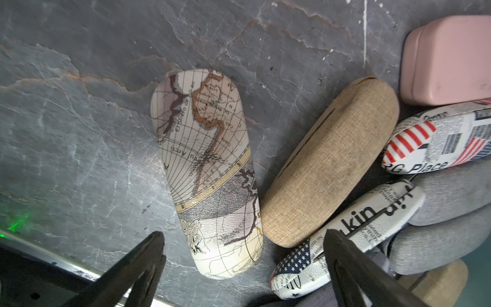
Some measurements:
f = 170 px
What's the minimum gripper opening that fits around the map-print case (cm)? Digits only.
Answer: 6.0
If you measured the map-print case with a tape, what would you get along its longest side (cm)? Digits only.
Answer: 15.4
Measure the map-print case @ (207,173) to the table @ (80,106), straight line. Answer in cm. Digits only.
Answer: 10.5
